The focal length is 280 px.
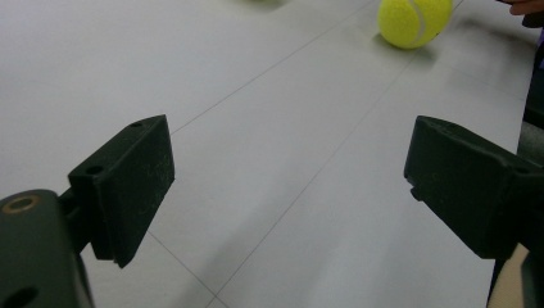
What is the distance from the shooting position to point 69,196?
6.5 centimetres

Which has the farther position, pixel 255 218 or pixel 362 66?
pixel 362 66

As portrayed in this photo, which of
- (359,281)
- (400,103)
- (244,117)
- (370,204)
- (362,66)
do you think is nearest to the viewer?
(359,281)

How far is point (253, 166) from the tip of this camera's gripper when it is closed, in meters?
0.073

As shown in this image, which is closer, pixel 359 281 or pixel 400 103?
pixel 359 281

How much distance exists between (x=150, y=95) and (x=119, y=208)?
0.160m

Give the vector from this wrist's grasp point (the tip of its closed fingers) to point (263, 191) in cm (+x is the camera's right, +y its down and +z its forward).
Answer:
(-1.0, 2.7, 5.9)

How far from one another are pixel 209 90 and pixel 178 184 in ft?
0.290

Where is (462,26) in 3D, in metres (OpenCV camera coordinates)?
(0.248, -0.166, 0.359)

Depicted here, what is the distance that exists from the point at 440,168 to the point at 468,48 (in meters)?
0.327

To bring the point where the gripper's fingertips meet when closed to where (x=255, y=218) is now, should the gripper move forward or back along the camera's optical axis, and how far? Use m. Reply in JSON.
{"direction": "forward", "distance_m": 0.047}

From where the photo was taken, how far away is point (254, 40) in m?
0.275

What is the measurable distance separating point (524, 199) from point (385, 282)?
96 millimetres

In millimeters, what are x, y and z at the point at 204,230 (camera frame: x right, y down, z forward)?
(-35, 40, 146)

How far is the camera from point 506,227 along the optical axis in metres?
0.066

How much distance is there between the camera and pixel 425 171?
87 millimetres

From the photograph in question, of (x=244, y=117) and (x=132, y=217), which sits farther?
(x=244, y=117)

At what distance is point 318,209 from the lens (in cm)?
16.4

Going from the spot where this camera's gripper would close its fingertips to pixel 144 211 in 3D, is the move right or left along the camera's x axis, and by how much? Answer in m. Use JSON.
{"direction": "left", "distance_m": 0.041}

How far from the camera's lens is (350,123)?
21.5 centimetres

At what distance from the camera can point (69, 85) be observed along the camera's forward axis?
20.3 centimetres

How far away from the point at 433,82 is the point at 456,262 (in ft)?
0.590

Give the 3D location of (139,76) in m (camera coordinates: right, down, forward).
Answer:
(-0.105, -0.061, 0.219)

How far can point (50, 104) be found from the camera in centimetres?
18.8

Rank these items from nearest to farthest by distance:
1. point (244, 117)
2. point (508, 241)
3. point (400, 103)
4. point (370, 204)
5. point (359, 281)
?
point (508, 241) < point (359, 281) < point (370, 204) < point (244, 117) < point (400, 103)

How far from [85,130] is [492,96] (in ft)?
1.129

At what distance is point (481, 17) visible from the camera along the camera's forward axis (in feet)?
1.259
